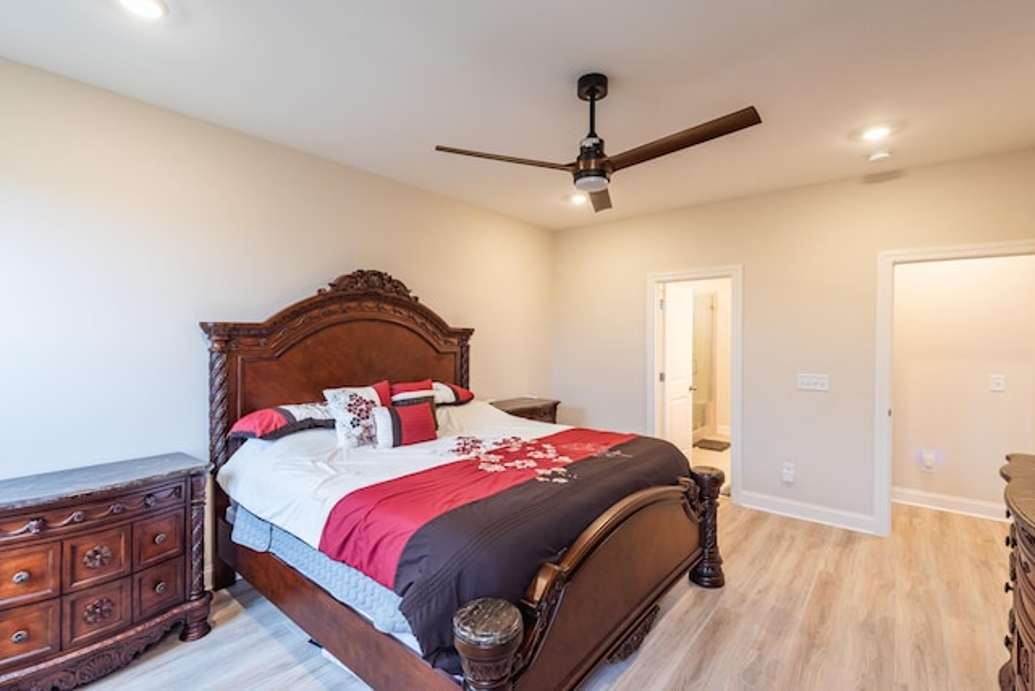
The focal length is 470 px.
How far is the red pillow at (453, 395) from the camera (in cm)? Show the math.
Edges: (433, 395), (473, 393)
True span: about 31.4 cm
Apparent span = sqrt((473 - 433)^2 + (395 - 393)^2) = 40 px
Distance = focal length * true span / apparent span = 470 * 31.4 / 40 = 368.9 cm
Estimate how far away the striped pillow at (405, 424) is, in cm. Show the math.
Edges: (375, 429), (437, 420)
True span: about 38.1 cm
Apparent span = sqrt((437 - 375)^2 + (429 - 420)^2) = 63 px
Distance = focal length * true span / apparent span = 470 * 38.1 / 63 = 284.2 cm
